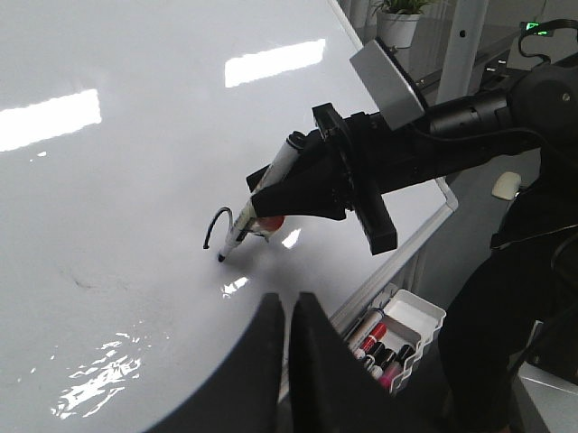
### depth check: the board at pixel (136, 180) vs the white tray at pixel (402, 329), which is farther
the white tray

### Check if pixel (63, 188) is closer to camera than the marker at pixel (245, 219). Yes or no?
yes

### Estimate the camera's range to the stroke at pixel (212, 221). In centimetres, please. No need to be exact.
38 centimetres

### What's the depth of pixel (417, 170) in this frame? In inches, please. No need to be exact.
13 inches

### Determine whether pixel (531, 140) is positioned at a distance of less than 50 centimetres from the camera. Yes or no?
yes

